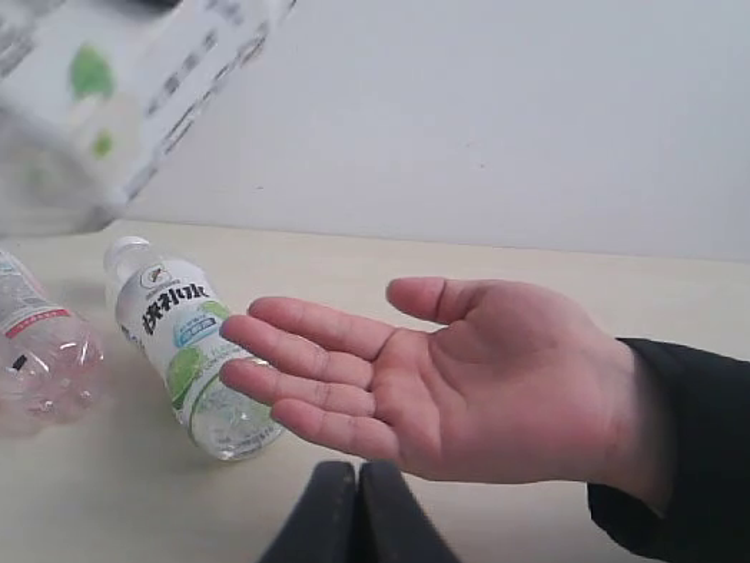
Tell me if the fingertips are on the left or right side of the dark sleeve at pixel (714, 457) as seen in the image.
left
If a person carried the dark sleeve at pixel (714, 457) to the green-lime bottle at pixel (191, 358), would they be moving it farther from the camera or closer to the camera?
farther
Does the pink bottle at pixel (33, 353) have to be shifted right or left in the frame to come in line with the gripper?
right
